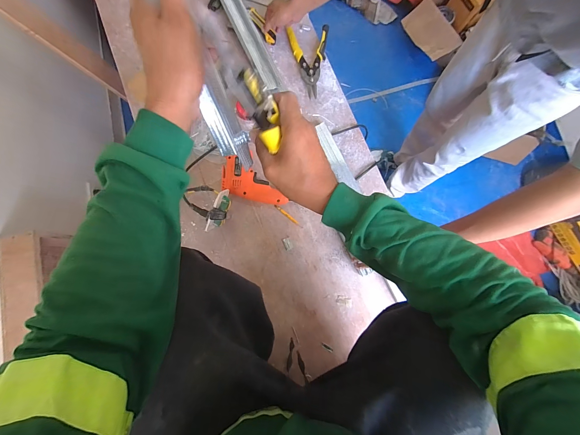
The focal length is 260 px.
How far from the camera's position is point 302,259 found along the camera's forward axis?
27.81 inches

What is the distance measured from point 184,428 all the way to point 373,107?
5.231 feet

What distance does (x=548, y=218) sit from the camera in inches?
16.20

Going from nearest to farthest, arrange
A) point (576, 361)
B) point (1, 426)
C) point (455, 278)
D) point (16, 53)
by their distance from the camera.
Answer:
point (1, 426)
point (576, 361)
point (455, 278)
point (16, 53)

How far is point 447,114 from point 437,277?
3.133ft

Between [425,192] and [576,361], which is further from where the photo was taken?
[425,192]

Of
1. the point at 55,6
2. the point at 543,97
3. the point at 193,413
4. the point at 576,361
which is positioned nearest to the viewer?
the point at 576,361

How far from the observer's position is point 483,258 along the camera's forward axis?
277mm

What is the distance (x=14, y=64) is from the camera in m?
0.95

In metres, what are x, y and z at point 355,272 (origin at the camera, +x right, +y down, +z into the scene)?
(0.175, 0.146, 0.698)

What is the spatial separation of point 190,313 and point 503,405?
31.9 cm

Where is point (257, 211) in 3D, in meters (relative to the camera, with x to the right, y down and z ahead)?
(-0.091, -0.016, 0.722)

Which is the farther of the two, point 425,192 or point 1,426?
point 425,192

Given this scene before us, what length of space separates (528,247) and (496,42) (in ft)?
3.74

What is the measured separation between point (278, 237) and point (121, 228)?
0.49m

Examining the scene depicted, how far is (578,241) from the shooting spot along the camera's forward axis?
4.197 feet

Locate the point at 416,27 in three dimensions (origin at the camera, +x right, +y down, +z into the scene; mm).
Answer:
(683, -1025, 1411)

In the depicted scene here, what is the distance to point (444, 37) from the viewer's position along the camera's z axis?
1.33 metres

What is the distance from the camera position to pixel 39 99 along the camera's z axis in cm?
107.3

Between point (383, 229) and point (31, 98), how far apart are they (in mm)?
1443

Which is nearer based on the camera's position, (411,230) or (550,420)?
(550,420)

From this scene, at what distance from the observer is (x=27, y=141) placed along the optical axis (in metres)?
1.07

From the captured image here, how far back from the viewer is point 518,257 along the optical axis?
1.35 m
